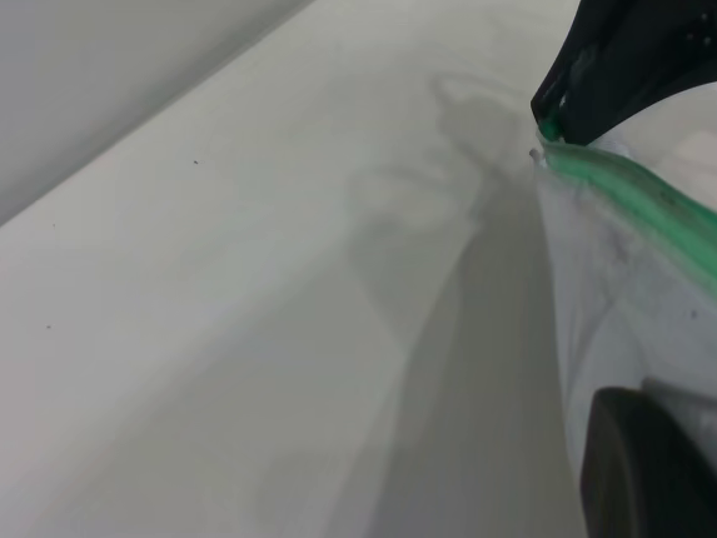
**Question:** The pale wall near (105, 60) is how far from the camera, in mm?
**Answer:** 374mm.

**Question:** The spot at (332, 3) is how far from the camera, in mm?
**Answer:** 474mm.

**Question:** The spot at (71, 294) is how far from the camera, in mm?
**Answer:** 275mm.

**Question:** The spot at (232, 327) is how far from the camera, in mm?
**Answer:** 278mm.

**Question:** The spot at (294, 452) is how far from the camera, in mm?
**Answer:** 245mm.

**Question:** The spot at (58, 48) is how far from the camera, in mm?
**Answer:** 347mm.

